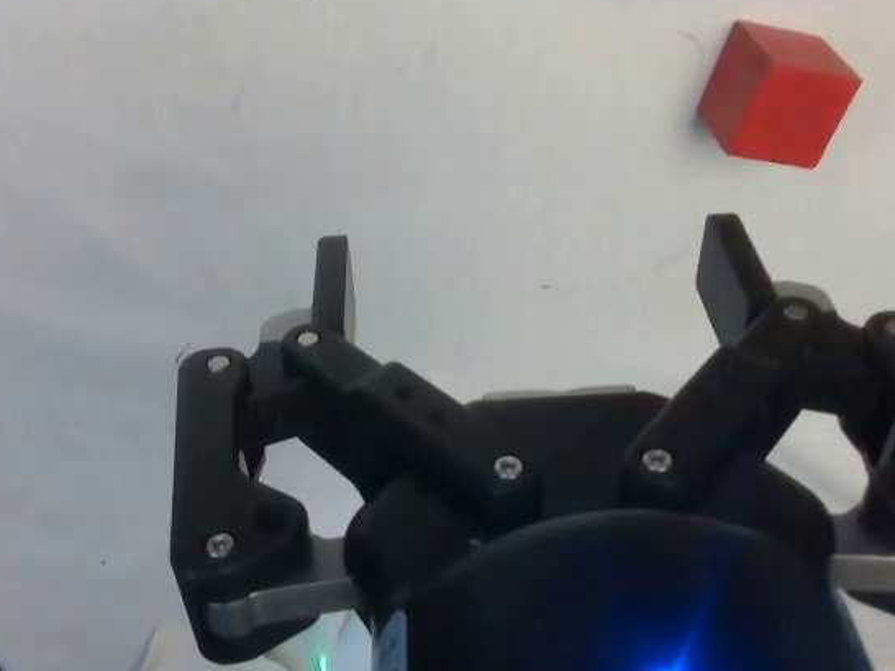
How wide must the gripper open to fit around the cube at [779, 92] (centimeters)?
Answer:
6.7 cm
